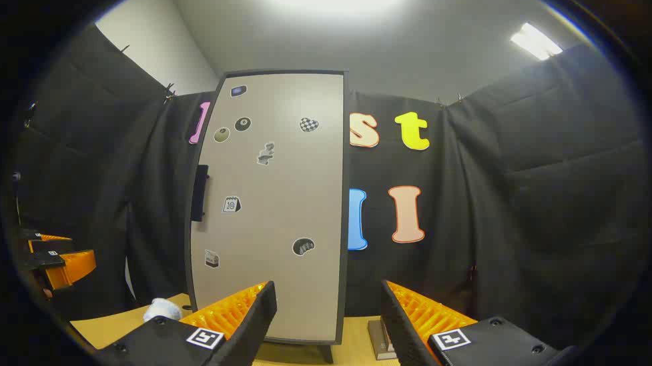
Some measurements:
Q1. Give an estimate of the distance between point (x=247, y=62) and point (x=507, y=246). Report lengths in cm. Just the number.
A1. 306.9

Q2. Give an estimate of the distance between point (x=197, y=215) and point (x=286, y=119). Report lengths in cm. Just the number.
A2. 32.8

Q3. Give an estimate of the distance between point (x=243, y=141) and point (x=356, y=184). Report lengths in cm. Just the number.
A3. 61.9

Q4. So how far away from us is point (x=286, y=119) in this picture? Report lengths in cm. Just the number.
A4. 49.3

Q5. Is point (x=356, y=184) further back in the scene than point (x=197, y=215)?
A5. Yes.

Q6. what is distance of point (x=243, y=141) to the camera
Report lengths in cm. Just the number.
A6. 47.5

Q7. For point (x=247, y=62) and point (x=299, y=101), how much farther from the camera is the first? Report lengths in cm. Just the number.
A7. 163.8

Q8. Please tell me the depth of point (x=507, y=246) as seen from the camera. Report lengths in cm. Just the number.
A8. 60.6

